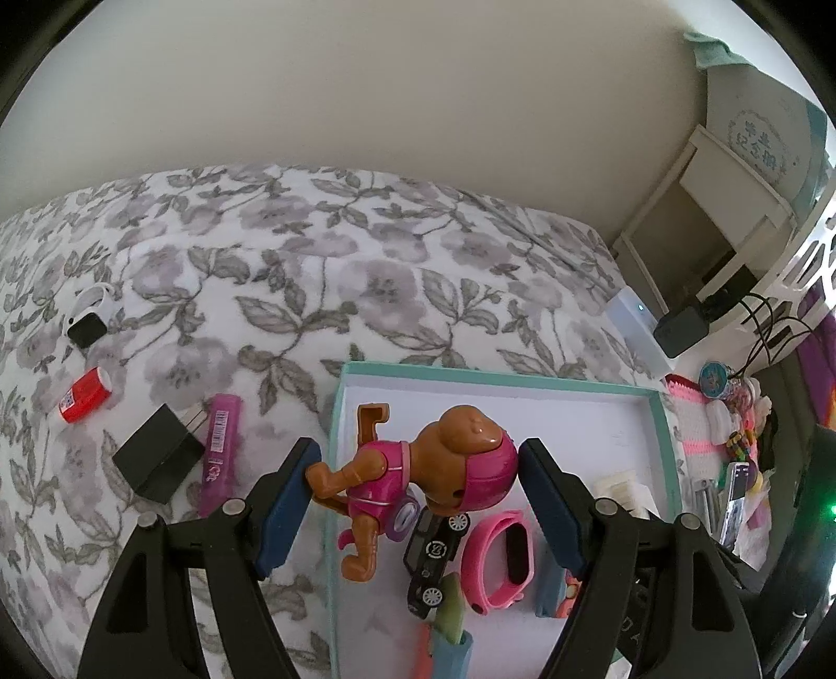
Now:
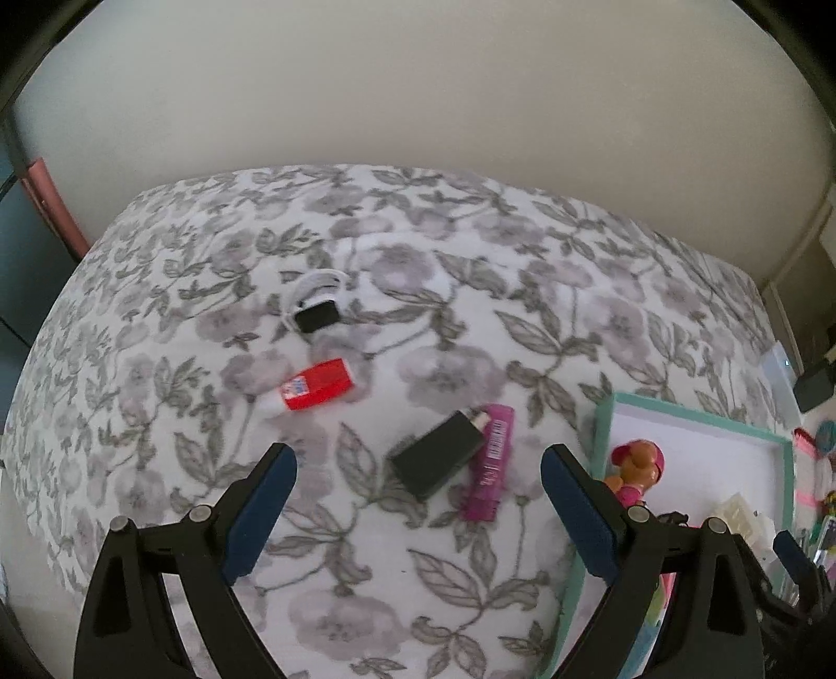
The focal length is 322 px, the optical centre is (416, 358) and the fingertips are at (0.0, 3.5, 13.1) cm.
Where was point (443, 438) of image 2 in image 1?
[145, 437]
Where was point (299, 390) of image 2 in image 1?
[69, 403]
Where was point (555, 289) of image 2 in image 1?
[300, 262]
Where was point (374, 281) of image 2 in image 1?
[134, 287]
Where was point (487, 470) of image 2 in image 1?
[211, 465]
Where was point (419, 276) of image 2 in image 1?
[171, 274]
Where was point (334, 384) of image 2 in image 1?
[96, 393]
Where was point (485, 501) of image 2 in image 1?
[212, 498]
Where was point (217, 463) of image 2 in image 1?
[34, 482]
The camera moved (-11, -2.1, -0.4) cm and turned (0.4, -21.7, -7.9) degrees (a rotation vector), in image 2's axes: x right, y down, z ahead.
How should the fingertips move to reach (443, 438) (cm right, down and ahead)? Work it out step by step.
Match in image 1: (145, 437)
Lens distortion: too large to triangulate
Depth by eye ≈ 18.0 cm
Right of the camera = (x - centre x) · depth / focal length = (443 - 416) · 18.0 / 322 = 1.5 cm
Down from the camera = (y - centre y) · depth / focal length = (438 - 358) · 18.0 / 322 = 4.5 cm
From the fingertips = (right, down, depth) - fingertips = (1.5, 4.5, 18.0) - (0.0, 3.5, 13.1) = (1.5, 1.0, 4.9) cm
Would closing now pinch that exact spot? no
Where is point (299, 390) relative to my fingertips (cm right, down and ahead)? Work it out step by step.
Match in image 1: (69, 403)
Lens distortion: too large to triangulate
Depth by eye ≈ 21.6 cm
Right of the camera ≈ -8.3 cm
Down from the camera ≈ 2.2 cm
From the fingertips = (right, down, depth) - fingertips = (-8.3, 2.2, 21.6) - (0.0, 3.5, 13.1) = (-8.3, -1.3, 8.5) cm
Would closing now pinch that exact spot? no
